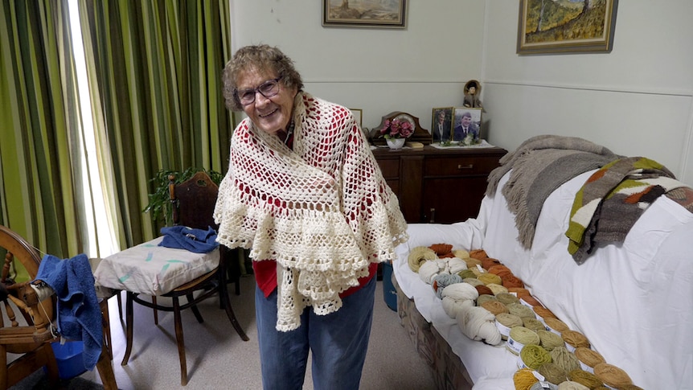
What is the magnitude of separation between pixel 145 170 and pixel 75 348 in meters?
1.14

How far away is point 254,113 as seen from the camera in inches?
48.2

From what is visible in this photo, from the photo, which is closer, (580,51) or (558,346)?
(558,346)

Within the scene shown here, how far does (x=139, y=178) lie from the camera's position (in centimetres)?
290

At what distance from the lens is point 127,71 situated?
2.75 metres

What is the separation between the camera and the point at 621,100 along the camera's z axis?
6.98 feet

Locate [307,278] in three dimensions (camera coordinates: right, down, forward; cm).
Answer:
(-10, 22, 123)

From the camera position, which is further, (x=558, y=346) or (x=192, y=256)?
(x=192, y=256)

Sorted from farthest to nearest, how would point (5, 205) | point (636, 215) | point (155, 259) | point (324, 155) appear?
point (5, 205), point (155, 259), point (636, 215), point (324, 155)

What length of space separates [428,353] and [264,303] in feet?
3.36

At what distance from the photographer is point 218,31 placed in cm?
288

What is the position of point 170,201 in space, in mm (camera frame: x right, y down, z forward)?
(-978, 36, 2633)

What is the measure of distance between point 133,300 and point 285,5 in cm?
196

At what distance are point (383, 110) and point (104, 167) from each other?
71.4 inches

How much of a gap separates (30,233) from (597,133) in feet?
10.1

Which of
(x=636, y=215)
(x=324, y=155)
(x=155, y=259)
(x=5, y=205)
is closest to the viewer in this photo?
(x=324, y=155)

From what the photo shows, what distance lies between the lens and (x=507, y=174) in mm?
2438

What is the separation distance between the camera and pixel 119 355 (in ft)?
7.55

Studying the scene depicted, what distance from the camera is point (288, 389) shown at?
1.47 metres

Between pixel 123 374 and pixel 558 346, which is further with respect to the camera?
pixel 123 374

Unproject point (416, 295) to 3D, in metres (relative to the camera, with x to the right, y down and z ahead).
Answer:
(0.32, 0.45, 2.15)

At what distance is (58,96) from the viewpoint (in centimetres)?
262

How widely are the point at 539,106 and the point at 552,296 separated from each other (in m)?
1.23
